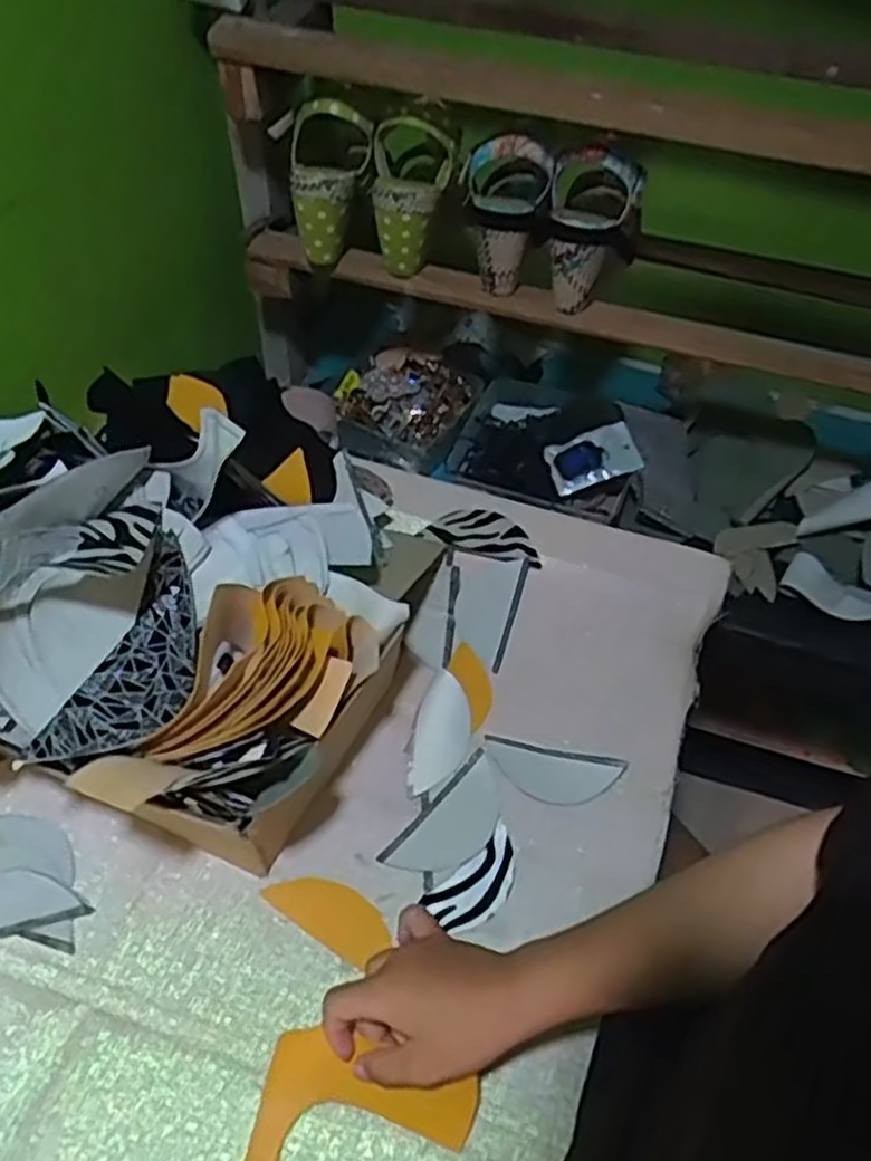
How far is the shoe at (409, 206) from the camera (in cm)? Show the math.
Edges: (416, 115), (409, 278)
Real span across the view ≈ 15.5 cm
Apparent span = sqrt((416 - 409)^2 + (278 - 115)^2) = 163 px
Focal length ≈ 840 px
Distance = focal length * real span / apparent span = 840 * 15.5 / 163 = 79.9 cm
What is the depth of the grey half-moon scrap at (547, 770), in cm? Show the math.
Edges: (484, 745), (625, 772)
Real span across the view ≈ 11.0 cm
Apparent span = sqrt((625 - 484)^2 + (772 - 745)^2) = 144 px
Distance = focal length * real span / apparent span = 840 * 11.0 / 144 = 64.2 cm
